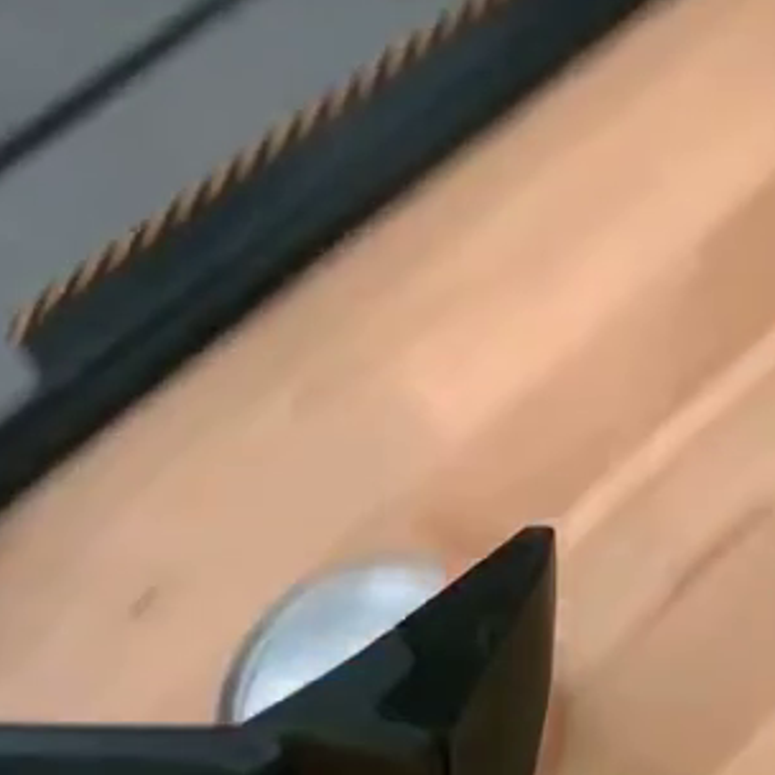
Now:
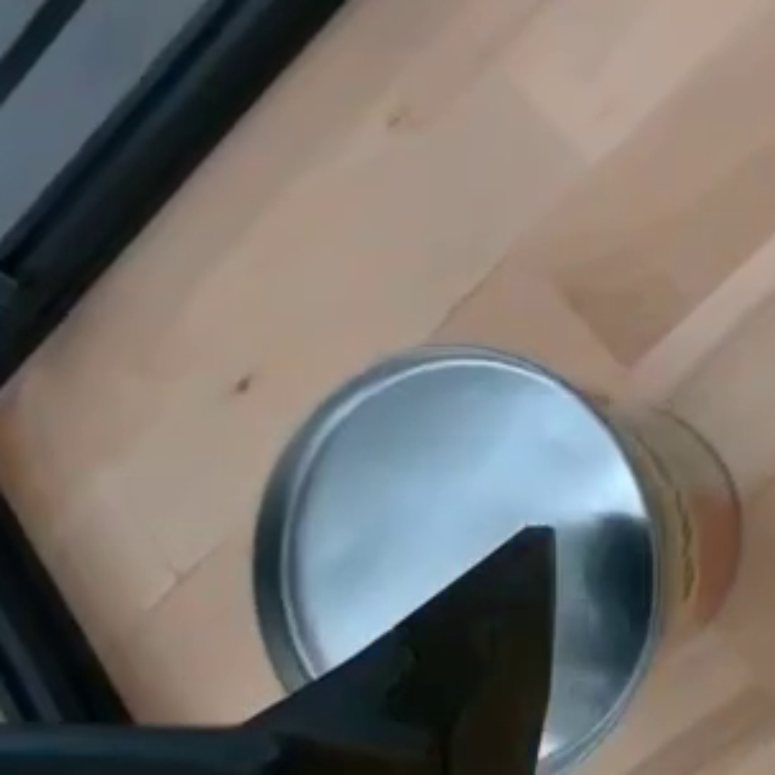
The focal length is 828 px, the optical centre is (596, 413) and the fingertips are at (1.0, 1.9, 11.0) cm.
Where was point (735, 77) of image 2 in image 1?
[562, 383]
